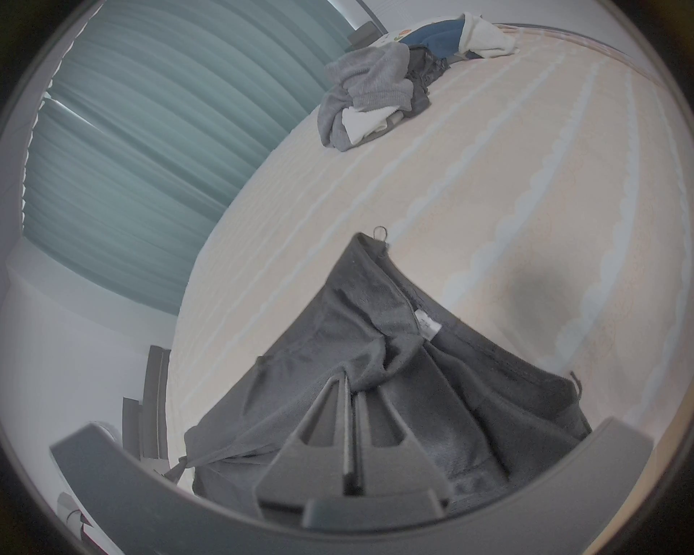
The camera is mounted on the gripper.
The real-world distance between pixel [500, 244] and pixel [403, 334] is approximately 9.2 centimetres.
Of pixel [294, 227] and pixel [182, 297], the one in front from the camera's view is pixel [294, 227].
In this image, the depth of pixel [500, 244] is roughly 10.6 centimetres.
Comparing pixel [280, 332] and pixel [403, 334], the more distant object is pixel [280, 332].
